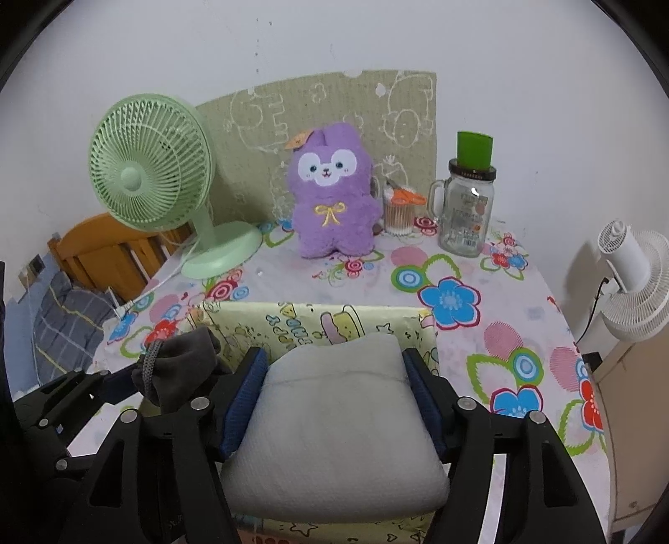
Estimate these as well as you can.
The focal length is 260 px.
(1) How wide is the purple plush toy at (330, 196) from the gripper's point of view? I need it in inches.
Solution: Something like 4.7 inches.
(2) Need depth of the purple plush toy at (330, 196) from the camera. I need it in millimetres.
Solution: Looks like 357 millimetres.
